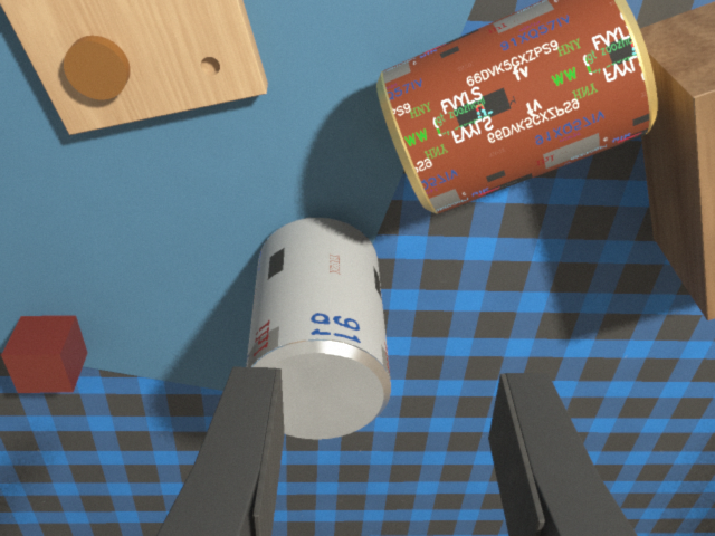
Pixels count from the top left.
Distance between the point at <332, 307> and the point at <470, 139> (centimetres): 10.7 centimeters
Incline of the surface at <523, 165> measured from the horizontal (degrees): 22°
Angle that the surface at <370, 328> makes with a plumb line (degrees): 0°
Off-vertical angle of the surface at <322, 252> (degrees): 0°
